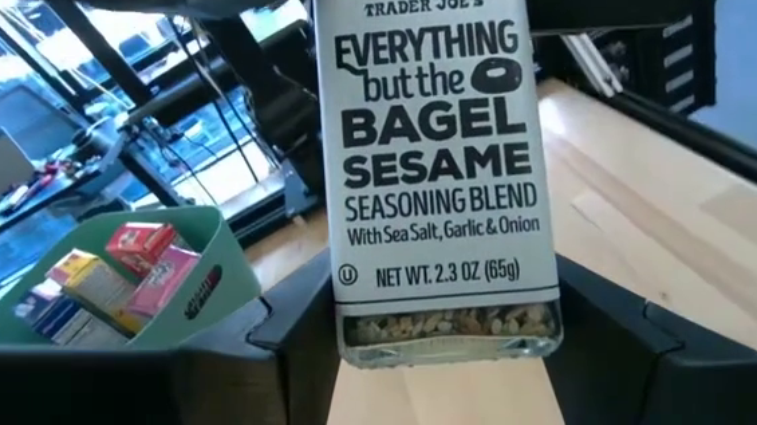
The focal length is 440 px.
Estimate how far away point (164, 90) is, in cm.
100.2
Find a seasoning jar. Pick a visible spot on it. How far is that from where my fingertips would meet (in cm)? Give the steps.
Where the fingertips would meet: pixel (436, 263), depth ~ 11.0 cm
Seasoning jar: pixel (432, 156), depth ~ 8.3 cm
Forward = object depth - fingertip depth = 8.3 - 11.0 = -2.7 cm
Right of the fingertips ~ -0.3 cm
Down from the fingertips ~ -2.5 cm
Straight-line distance = sqrt(forward**2 + right**2 + down**2) = sqrt((-2.7)**2 + (-0.3)**2 + (-2.5)**2) = 3.7 cm
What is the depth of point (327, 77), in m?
0.09
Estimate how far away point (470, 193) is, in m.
0.08
